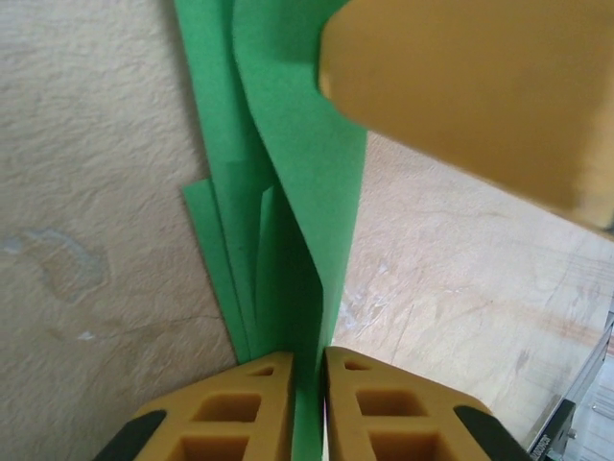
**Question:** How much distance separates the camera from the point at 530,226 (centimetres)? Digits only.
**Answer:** 19.8

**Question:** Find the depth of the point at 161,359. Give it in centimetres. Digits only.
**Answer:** 7.1

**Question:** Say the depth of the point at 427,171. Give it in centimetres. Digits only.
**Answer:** 11.8

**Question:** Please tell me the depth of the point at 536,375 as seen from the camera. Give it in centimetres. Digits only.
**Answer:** 28.6

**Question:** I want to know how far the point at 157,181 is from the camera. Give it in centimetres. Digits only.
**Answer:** 6.3

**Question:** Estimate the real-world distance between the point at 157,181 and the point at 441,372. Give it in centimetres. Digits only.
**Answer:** 14.7

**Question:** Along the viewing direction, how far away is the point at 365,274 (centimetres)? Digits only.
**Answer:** 10.8

